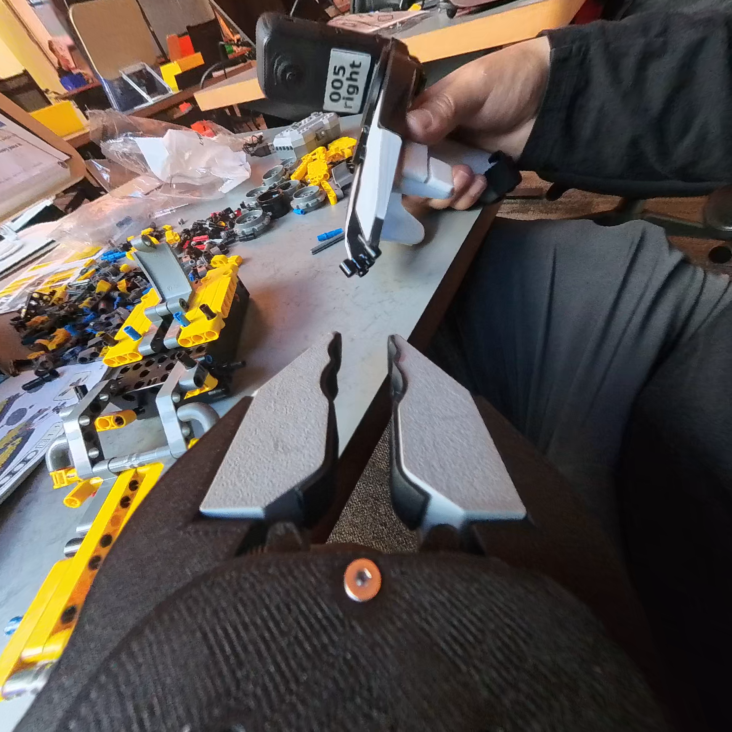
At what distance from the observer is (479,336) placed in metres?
0.284

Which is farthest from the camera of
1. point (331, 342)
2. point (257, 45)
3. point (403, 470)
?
point (257, 45)

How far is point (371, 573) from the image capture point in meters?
0.052

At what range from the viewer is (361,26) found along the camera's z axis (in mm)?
544

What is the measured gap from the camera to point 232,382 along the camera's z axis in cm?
19.0

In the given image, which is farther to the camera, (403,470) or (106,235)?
(106,235)

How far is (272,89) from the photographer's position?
0.728ft

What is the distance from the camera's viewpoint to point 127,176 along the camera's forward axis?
454 millimetres

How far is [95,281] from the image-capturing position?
1.058 feet

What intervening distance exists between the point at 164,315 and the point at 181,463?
0.503 ft

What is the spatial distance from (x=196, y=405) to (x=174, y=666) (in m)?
0.114

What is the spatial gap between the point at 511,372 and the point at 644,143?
17.4 cm

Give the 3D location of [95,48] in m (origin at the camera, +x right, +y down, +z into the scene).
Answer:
(-1.193, -1.400, 1.357)

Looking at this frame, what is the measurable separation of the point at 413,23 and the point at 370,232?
0.644m

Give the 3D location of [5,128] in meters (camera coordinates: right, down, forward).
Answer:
(-0.523, -0.344, 0.445)

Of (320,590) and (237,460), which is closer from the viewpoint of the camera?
(320,590)

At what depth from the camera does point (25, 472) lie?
173mm

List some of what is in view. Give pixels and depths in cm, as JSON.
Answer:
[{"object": "instruction booklet", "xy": [23, 427], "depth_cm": 20.3}]
